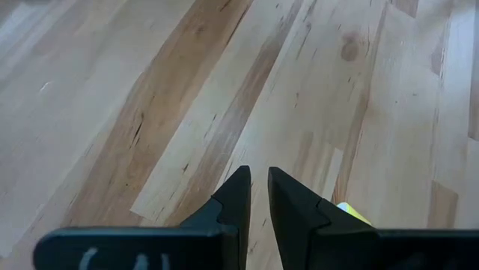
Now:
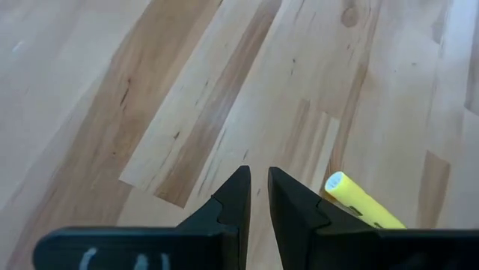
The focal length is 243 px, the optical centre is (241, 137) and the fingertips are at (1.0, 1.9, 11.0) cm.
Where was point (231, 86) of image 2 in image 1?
[238, 119]
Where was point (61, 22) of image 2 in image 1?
[84, 63]
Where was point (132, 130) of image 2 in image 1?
[144, 163]
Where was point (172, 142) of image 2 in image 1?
[181, 173]
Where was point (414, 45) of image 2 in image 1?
[413, 76]
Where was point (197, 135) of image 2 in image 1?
[205, 167]
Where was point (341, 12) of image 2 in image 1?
[341, 47]
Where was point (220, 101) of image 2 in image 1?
[227, 134]
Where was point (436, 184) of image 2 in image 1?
[444, 216]
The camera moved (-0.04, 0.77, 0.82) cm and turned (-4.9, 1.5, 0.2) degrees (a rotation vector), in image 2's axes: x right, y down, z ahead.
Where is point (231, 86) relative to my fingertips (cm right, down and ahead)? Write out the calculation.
Same point in image 1: (238, 119)
Lens distortion: small
With the camera's turn undone = (238, 119) rotated by (4.9, -1.5, -0.2) degrees = (231, 98)
Parallax in y = 98 - 86 = 12 px
Pixels from centre = 98 - 137 = -39 px
Depth = (focal length * move down - pixels from centre * move ahead) / parallax = (243 * 0.77 - (-39) * 0.82) / 12 = (187.11 - (-31.98)) / 12 = 219.09 / 12 = 18.3 cm
Right of the camera = (x - centre x) * depth / focal length = (231 - 241) * 18.3 / 243 = -0.8 cm
Down from the camera = (y - centre y) * depth / focal length = (86 - 137) * 18.3 / 243 = -3.8 cm
From the fingertips = (right, down, depth) - fingertips = (-0.8, -3.8, 18.3) - (1.0, 1.9, 11.0) = (-1.8, -5.7, 7.3) cm
Would closing now pinch that exact spot? no
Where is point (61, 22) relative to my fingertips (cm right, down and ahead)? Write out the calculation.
Same point in image 1: (84, 63)
Lens distortion: small
With the camera's turn undone = (84, 63) rotated by (4.9, -1.5, -0.2) degrees = (69, 39)
Parallax in y = 39 - 22 = 17 px
Pixels from centre = 39 - 137 = -98 px
Depth = (focal length * move down - pixels from centre * move ahead) / parallax = (243 * 0.77 - (-98) * 0.82) / 17 = (187.11 - (-80.36)) / 17 = 267.47 / 17 = 15.7 cm
Right of the camera ~ -11.8 cm
Down from the camera ~ -7.5 cm
From the fingertips = (right, down, depth) - fingertips = (-11.8, -7.5, 15.7) - (1.0, 1.9, 11.0) = (-12.8, -9.4, 4.7) cm
Would closing now pinch that exact spot? no
